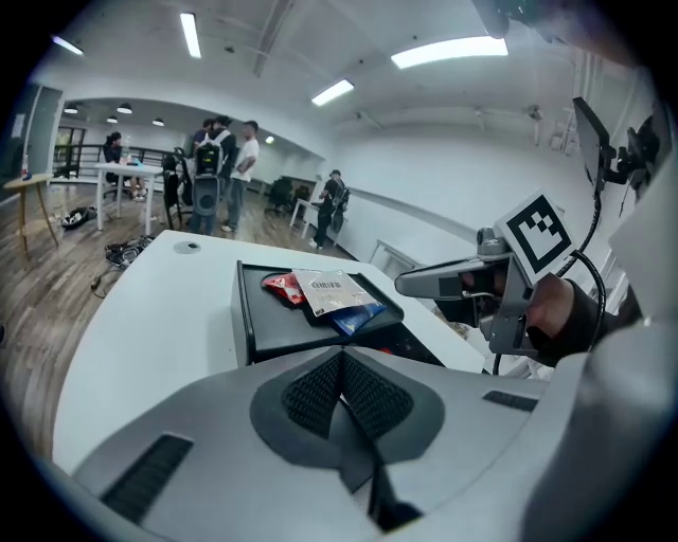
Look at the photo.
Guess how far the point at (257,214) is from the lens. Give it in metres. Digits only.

3.6

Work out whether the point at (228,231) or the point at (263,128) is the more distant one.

point at (263,128)

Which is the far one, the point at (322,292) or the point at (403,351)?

point at (403,351)

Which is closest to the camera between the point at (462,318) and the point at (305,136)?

point at (462,318)

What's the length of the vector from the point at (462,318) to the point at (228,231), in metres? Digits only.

2.9

